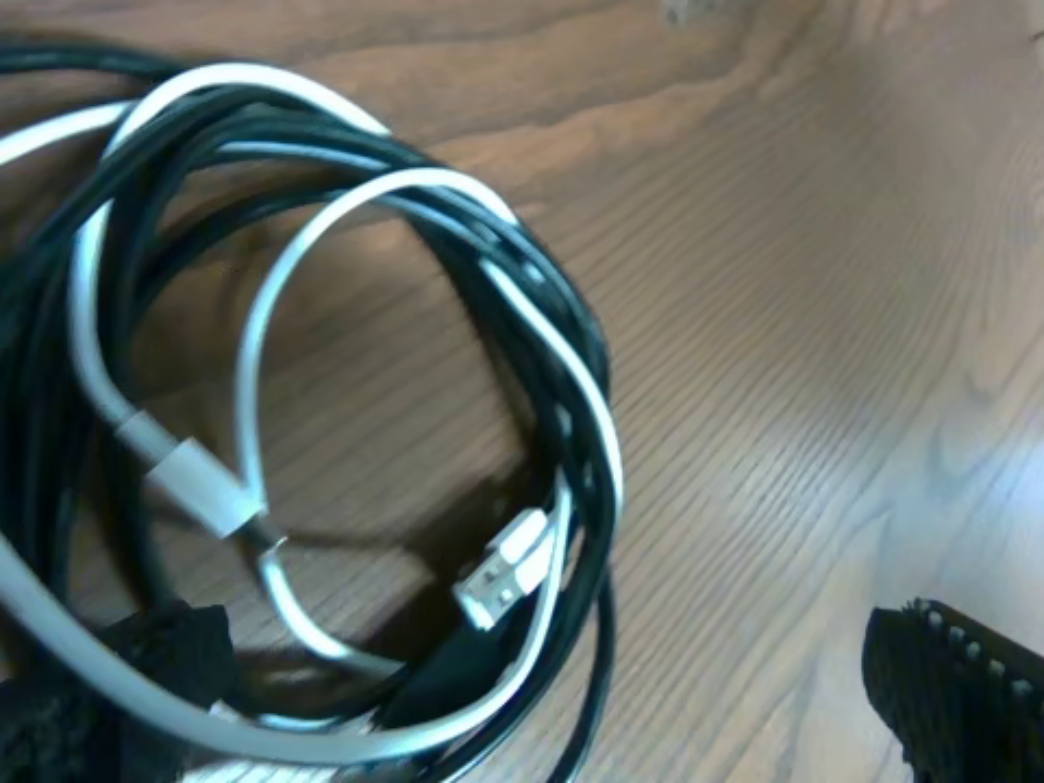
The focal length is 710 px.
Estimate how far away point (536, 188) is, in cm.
19.5
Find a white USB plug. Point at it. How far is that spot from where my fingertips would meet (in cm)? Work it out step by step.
Where the fingertips would meet: at (546, 642), depth ≈ 9.5 cm
White USB plug: at (507, 577), depth ≈ 14.8 cm
Forward = object depth - fingertip depth = 14.8 - 9.5 = 5.3 cm
Right of the fingertips ≈ -0.9 cm
Down from the fingertips ≈ 0.5 cm
Total distance = √(forward² + right² + down²) = √(5.3² + (-0.9)² + 0.5²) = 5.4 cm
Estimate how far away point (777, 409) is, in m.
0.258
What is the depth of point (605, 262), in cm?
20.9
